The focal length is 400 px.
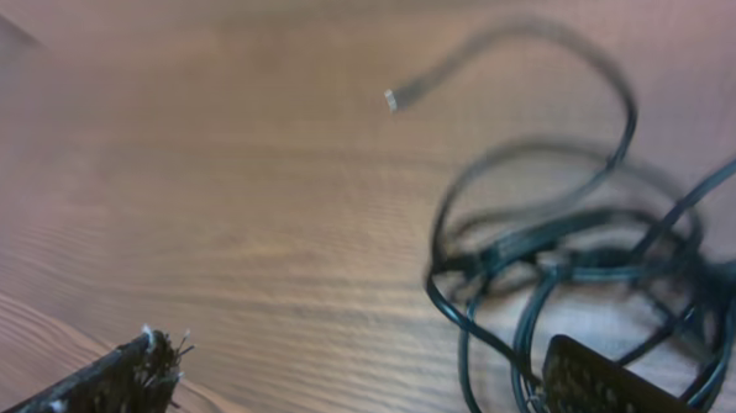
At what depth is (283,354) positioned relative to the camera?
291 millimetres

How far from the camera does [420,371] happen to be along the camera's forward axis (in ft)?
0.82

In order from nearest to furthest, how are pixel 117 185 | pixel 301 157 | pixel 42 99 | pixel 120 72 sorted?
1. pixel 301 157
2. pixel 117 185
3. pixel 120 72
4. pixel 42 99

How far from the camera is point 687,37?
0.885ft

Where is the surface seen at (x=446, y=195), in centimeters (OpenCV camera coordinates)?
(5.7, -0.8, 29.1)

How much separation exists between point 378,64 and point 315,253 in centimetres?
18.3

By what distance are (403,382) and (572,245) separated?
0.14m

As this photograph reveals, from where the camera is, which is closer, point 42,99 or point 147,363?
point 147,363

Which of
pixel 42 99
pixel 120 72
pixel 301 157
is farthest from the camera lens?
pixel 42 99

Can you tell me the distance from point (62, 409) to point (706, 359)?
26.4 centimetres

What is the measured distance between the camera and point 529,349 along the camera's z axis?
0.766 ft

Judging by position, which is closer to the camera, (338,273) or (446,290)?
(446,290)

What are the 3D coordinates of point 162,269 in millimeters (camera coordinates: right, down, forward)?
(-192, 59, 371)

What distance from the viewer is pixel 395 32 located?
37.6 centimetres

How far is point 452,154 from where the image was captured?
0.993ft

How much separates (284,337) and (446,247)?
13.6cm

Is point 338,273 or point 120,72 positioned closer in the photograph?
point 338,273

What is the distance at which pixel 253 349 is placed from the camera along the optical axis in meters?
0.30

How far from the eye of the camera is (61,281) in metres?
0.42

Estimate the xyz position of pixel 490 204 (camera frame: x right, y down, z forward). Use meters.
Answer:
(0.085, -0.002, 0.276)

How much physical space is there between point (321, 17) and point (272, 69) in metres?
0.08

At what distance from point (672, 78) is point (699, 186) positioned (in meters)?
0.08

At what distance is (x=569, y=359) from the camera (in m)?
0.08
